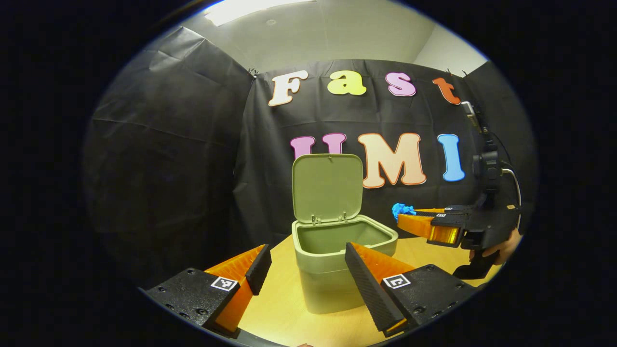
camera-to-spot at pixel (406, 250) distance: 52 centimetres
the spot at pixel (194, 258)/the spot at pixel (350, 225) closer to camera: the spot at pixel (350, 225)
the spot at pixel (350, 225) distance from the spot at pixel (261, 103): 95 centimetres
depth to the spot at pixel (247, 164): 92 centimetres
3D dist the spot at pixel (406, 250) to the spot at pixel (247, 164): 103 centimetres
estimated depth of the spot at pixel (261, 103): 89 centimetres
